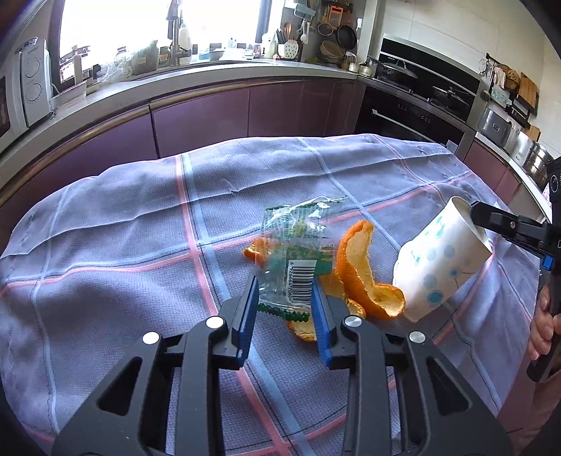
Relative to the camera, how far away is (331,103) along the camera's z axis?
43.59 inches

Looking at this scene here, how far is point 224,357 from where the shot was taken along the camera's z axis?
0.215 feet

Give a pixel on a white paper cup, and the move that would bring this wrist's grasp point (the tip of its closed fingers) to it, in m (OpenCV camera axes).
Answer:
(442, 267), offset (0.104, -0.008, -0.021)

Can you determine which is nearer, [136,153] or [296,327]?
[296,327]

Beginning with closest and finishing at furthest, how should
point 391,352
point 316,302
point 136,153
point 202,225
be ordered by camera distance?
point 391,352 → point 316,302 → point 202,225 → point 136,153

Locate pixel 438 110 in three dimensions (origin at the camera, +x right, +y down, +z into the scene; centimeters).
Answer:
(102.9, -76.4, 98.8)

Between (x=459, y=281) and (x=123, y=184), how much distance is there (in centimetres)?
31.2

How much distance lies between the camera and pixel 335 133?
1.365 m

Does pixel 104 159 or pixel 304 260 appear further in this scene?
pixel 104 159

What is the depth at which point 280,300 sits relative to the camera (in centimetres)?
11.9

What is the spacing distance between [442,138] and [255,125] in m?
1.276

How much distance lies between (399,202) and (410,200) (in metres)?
0.023

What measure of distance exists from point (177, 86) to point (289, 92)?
1.660ft

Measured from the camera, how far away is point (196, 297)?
0.441 ft

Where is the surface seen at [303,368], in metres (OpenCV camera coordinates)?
(0.013, 0.086, 0.109)

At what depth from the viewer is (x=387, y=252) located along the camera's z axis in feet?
0.608

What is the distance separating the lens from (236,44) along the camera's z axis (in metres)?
0.916

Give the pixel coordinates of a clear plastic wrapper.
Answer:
(298, 253)

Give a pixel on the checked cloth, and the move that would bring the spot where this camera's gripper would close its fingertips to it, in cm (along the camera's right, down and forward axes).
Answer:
(104, 245), offset (-15.8, -1.7, 1.3)

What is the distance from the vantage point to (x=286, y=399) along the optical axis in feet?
0.306

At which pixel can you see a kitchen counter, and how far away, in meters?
[210, 69], 0.446 meters
